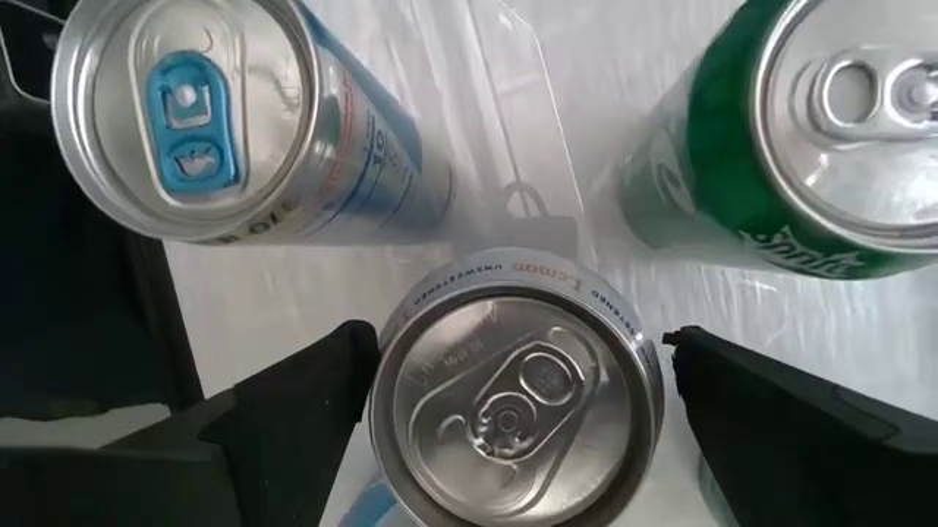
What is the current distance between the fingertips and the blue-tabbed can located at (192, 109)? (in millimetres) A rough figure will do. 81 mm, roughly.
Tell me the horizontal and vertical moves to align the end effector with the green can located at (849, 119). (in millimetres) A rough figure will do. Correction is 55 mm to the right and 51 mm up.
